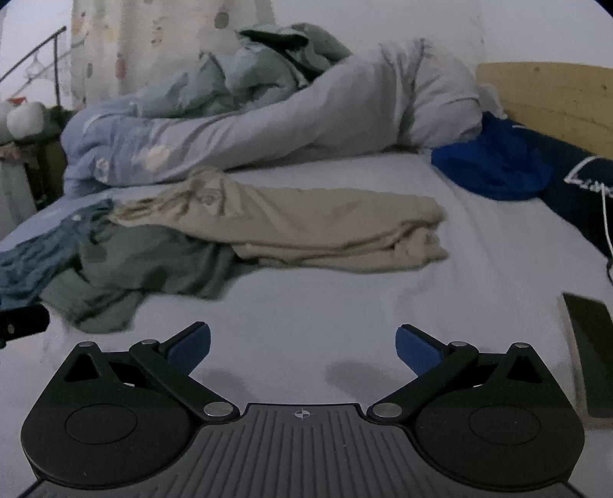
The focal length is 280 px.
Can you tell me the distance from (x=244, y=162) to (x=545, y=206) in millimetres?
696

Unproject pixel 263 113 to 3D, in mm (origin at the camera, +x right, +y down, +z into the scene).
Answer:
(-93, -336, 619)

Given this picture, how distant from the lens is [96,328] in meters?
0.22

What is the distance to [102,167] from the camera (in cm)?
66.2

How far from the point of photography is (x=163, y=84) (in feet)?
2.16

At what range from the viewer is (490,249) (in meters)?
0.30

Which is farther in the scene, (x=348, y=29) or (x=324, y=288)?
(x=348, y=29)

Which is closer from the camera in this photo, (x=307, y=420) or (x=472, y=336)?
(x=307, y=420)

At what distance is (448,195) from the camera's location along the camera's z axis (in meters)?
0.46

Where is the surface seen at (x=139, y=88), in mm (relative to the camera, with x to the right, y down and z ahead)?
(-769, -787, 1017)

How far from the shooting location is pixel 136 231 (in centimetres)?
33.3

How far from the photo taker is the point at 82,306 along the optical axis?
227 mm

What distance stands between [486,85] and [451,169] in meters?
0.55

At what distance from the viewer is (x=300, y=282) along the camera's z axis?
27.4 centimetres

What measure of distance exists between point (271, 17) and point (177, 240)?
1147 millimetres

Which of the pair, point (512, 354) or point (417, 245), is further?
point (417, 245)

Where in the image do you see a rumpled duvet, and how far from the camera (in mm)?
[268,123], 609 mm

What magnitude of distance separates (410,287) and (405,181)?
1.130 feet

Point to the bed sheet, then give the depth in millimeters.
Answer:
(345, 307), 243 millimeters
